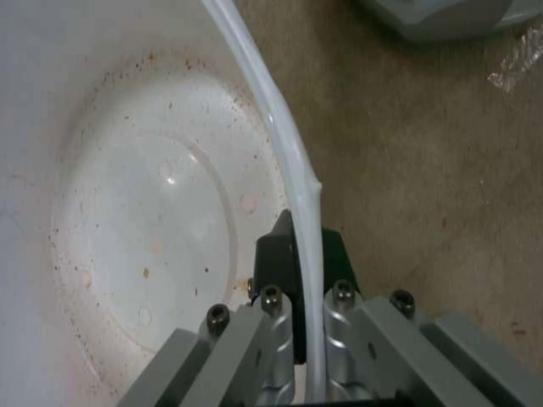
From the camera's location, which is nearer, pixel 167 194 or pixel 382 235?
pixel 167 194

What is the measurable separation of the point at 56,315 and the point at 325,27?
610mm

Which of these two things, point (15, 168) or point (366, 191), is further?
point (366, 191)

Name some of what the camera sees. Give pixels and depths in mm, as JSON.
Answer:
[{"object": "empty white container", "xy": [142, 215], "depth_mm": 197}]

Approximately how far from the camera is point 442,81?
1.771ft

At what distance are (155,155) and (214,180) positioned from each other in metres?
0.045

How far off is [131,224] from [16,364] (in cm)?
9.9

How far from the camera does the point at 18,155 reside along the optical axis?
7.19 inches

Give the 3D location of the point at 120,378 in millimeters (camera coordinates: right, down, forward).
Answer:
(-111, 96, 202)

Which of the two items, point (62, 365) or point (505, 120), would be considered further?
point (505, 120)

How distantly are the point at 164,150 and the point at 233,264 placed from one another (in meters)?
0.076

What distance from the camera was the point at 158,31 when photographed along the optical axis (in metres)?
0.164

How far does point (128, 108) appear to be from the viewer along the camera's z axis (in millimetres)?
189

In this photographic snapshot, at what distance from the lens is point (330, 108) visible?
621mm

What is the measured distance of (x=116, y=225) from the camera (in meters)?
0.201

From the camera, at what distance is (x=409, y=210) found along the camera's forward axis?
1.918 ft

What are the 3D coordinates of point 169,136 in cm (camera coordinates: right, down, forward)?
(-6.9, -3.4, 18.8)

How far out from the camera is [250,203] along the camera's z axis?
18.2 centimetres
